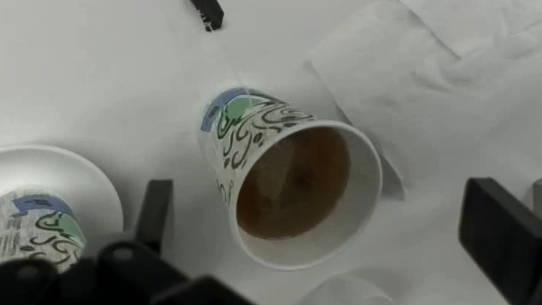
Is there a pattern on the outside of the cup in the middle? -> Yes, there is
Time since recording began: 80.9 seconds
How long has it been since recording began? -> 80.9 seconds
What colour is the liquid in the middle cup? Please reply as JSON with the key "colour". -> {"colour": "brown"}
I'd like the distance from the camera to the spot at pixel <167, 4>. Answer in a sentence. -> From the lens, the spot at pixel <167, 4> is about 0.327 m away.
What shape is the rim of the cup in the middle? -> Round
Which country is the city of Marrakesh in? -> Marrakesh is in Morocco.
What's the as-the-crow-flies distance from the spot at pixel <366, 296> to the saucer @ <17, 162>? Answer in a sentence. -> A straight line from the spot at pixel <366, 296> to the saucer @ <17, 162> would be 0.332 m long.
